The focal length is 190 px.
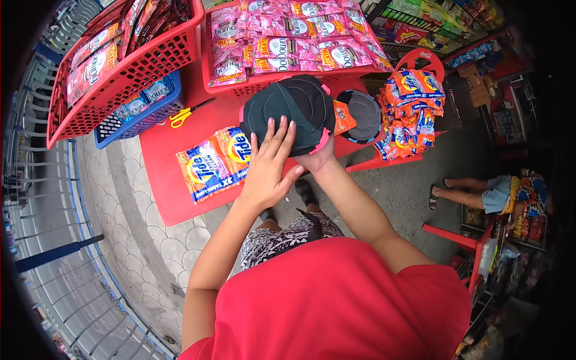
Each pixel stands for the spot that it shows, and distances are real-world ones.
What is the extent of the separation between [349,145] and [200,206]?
455mm

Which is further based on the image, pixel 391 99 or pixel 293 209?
pixel 293 209

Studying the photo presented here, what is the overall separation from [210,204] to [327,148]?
335mm

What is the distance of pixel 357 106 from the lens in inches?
19.89

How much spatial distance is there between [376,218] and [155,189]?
1.859 ft

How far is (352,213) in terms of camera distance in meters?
0.307

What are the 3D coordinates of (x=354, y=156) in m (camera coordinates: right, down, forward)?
(0.499, -0.162, 1.275)

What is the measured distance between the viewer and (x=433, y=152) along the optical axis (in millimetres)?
1347

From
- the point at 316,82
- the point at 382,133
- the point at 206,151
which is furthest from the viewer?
the point at 382,133

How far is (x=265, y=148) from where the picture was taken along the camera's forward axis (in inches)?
11.46

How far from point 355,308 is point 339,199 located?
0.205 meters

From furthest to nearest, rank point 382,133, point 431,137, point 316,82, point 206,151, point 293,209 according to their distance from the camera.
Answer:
point 293,209 > point 431,137 > point 382,133 > point 206,151 > point 316,82

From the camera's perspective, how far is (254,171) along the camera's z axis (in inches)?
11.13

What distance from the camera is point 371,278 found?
0.145 meters

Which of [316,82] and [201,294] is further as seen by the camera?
[316,82]

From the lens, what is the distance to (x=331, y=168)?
307mm

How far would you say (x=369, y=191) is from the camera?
127.1 centimetres

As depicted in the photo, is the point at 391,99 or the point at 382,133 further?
the point at 391,99

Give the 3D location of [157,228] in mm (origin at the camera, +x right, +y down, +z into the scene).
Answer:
(-971, 380, 1108)

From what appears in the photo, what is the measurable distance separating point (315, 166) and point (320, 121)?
0.244ft

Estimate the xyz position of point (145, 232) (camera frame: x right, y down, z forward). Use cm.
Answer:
(-111.1, 42.4, 110.4)

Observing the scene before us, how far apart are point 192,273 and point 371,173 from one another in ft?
4.255

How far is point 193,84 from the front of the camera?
0.474 m
